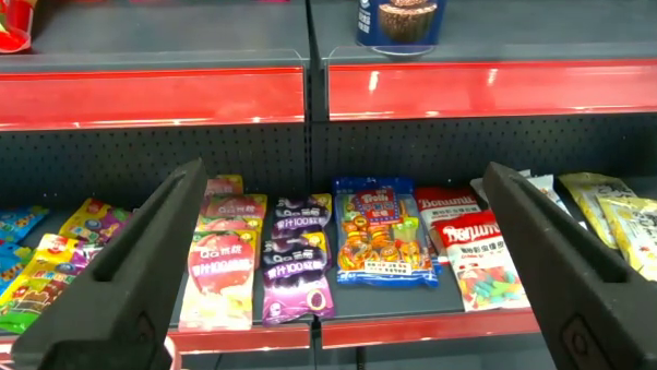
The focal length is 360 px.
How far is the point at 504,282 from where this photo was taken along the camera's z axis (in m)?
0.579

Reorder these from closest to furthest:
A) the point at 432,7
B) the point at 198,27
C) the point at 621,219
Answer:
the point at 432,7 → the point at 198,27 → the point at 621,219

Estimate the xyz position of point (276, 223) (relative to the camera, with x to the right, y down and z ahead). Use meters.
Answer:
(-0.096, 0.072, 0.657)

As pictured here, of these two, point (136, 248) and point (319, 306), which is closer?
point (136, 248)

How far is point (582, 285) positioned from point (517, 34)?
28.1 cm

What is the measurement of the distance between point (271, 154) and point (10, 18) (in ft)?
1.423

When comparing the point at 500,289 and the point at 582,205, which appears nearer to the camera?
the point at 500,289

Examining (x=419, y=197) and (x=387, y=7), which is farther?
(x=419, y=197)

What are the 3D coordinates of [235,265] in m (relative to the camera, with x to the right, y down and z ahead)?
(-0.150, 0.132, 0.568)

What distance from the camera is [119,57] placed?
25.4 centimetres

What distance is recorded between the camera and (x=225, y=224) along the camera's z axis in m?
0.630

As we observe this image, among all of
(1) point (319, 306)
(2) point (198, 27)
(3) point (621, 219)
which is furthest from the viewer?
(3) point (621, 219)

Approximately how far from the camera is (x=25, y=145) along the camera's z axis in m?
0.618

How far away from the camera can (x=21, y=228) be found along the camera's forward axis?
66.0 cm

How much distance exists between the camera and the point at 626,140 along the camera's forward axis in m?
0.743

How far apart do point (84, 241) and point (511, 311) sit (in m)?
0.740

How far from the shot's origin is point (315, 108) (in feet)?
0.900

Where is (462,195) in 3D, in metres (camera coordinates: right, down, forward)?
(0.269, 0.023, 0.718)

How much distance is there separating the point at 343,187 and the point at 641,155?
2.147 feet

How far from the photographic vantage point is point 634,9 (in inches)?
14.02

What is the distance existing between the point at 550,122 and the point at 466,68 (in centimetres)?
54.3

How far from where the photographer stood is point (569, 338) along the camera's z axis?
8.4cm

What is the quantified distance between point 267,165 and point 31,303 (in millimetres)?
440
